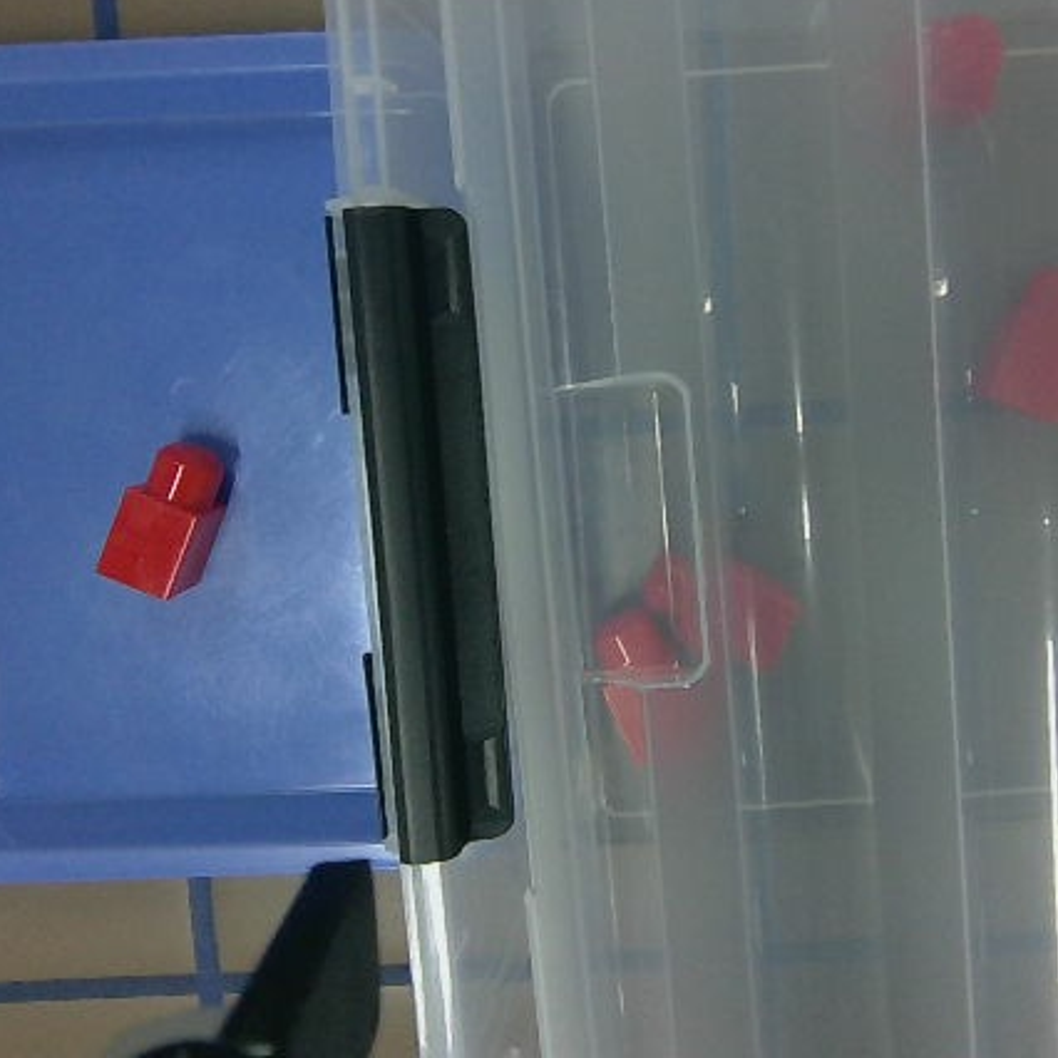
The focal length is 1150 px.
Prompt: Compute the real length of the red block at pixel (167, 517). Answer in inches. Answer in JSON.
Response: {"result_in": 2.4}

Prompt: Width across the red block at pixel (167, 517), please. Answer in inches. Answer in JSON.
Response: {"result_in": 1.5}

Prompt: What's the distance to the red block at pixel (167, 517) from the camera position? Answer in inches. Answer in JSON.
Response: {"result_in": 17.6}

